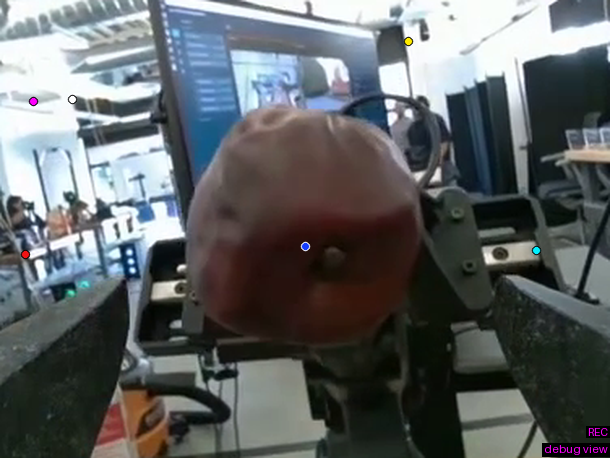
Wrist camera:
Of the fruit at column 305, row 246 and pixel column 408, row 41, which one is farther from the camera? pixel column 408, row 41
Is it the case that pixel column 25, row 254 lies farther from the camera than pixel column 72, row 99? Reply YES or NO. NO
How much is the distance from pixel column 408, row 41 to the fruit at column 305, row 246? about 5.58m
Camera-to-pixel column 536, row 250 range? about 0.23m
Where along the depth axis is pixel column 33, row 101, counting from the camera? about 4.78m
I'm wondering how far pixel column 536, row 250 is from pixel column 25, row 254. about 4.32m
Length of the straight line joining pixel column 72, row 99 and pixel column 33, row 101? about 0.36m
